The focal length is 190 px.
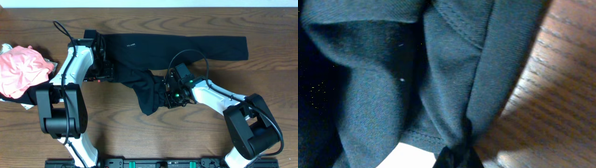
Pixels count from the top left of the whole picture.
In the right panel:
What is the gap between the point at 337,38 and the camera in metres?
0.067

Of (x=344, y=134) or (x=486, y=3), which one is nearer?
(x=486, y=3)

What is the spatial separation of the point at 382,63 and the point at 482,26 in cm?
3.7

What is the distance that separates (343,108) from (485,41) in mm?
66

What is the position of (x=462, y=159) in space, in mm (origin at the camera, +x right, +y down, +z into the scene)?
(7, 34, 85)

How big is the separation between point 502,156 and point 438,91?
42mm

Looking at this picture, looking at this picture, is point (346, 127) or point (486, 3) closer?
point (486, 3)

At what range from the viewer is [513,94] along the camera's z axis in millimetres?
74

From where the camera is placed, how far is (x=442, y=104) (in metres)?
0.081

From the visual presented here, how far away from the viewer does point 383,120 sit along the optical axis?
0.259ft

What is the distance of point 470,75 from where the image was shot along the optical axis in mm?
75

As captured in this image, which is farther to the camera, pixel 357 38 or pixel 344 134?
pixel 344 134

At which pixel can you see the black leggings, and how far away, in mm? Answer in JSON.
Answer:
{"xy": [378, 74], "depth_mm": 71}

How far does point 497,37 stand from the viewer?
0.067m

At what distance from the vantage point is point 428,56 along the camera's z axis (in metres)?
0.078

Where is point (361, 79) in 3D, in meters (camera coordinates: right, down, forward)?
(-0.033, -0.002, 0.076)

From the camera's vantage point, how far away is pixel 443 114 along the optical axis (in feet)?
0.273

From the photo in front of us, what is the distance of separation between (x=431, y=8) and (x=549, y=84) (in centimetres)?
5.1
